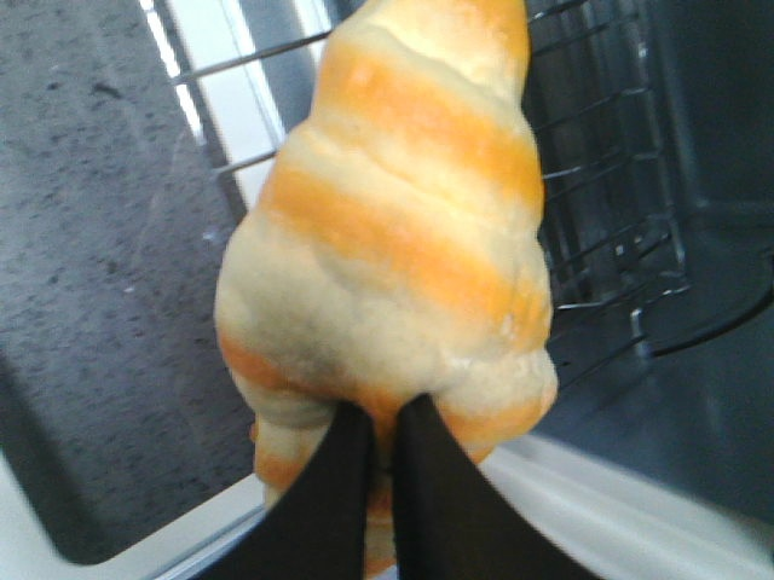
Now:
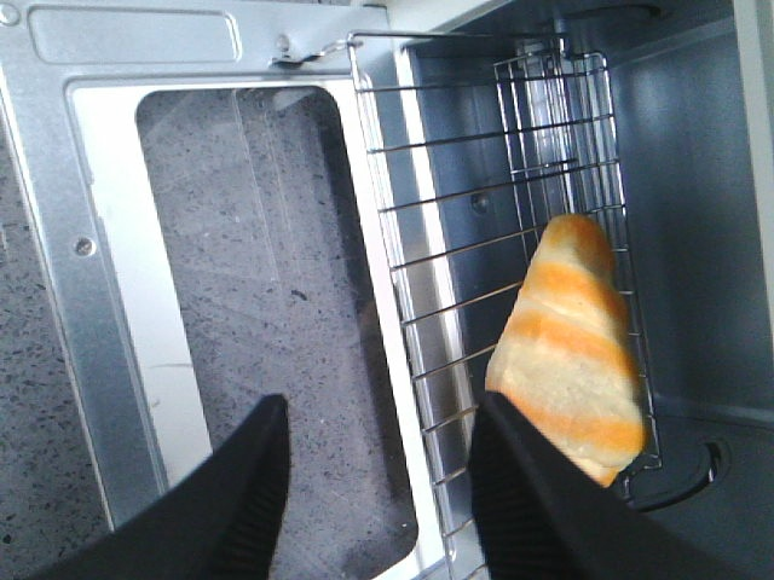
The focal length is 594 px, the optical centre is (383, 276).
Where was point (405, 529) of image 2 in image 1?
hidden
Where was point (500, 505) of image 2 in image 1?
on the gripper
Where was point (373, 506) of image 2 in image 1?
hidden
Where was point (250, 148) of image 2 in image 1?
out of view
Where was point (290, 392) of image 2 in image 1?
[125, 231]
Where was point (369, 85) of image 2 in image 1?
out of view
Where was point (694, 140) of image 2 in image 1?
out of view
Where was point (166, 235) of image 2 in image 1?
out of view
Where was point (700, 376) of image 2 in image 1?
[761, 164]
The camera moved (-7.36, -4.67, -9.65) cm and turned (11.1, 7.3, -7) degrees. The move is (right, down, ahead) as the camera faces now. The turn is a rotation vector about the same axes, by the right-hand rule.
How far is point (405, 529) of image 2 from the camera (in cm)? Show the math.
Match in image 1: hidden, so can't triangulate
Depth ≈ 32.8 cm
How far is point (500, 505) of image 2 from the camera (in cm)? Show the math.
Match in image 1: it moves with the camera, so can't triangulate
Depth ≈ 9.7 cm
